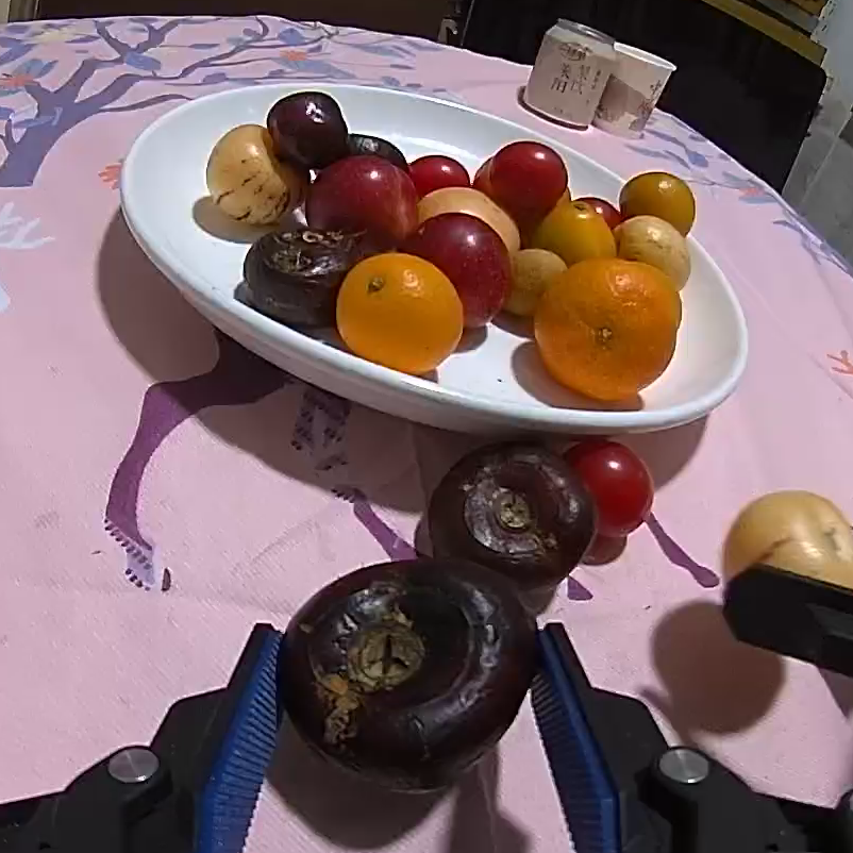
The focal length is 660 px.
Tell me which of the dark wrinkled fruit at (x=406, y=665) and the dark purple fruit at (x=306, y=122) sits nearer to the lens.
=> dark wrinkled fruit
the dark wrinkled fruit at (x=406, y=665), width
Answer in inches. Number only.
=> 1.6
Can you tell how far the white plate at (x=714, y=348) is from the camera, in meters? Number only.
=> 0.233
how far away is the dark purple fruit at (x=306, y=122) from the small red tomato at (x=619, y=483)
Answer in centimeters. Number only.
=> 16.2
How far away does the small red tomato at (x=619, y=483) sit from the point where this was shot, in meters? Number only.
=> 0.169
